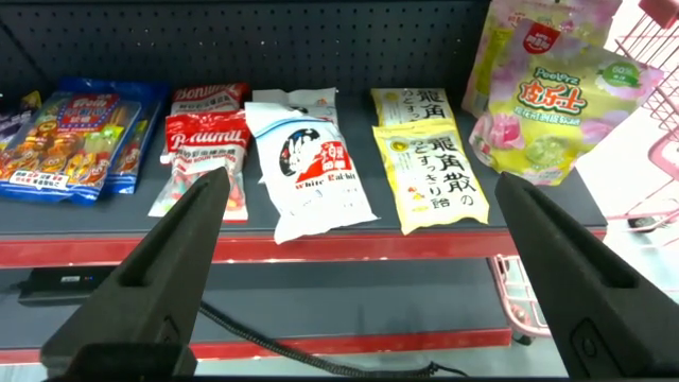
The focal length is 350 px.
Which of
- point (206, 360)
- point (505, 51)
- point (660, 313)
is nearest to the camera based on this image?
point (660, 313)

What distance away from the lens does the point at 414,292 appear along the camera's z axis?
0.765 m

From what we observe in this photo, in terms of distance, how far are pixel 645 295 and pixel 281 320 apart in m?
0.718

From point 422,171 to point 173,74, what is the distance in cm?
42.9

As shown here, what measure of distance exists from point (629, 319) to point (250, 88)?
602 mm

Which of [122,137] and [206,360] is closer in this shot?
[122,137]

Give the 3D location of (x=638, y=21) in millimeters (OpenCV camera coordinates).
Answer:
(423, -245, 482)

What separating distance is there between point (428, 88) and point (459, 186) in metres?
0.216

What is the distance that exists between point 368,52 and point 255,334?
577 mm

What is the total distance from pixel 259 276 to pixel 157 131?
1.275 ft

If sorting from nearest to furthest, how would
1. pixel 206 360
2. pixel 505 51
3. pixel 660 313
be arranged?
pixel 660 313, pixel 505 51, pixel 206 360

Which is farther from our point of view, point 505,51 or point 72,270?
point 72,270

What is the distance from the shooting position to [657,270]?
0.862 meters

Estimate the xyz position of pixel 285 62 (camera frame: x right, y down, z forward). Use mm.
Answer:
(-79, -217, 561)

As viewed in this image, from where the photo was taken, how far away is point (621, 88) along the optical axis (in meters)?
0.385

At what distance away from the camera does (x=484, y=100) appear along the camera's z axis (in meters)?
0.554

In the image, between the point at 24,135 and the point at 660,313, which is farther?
the point at 24,135

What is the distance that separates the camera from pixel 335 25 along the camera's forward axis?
0.516 m

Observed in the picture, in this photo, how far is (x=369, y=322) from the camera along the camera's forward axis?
0.728 metres

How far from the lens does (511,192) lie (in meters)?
0.118

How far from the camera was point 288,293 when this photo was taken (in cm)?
76.6

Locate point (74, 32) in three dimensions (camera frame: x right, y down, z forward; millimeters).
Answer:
(-383, -243, 514)

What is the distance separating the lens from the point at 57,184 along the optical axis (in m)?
0.447
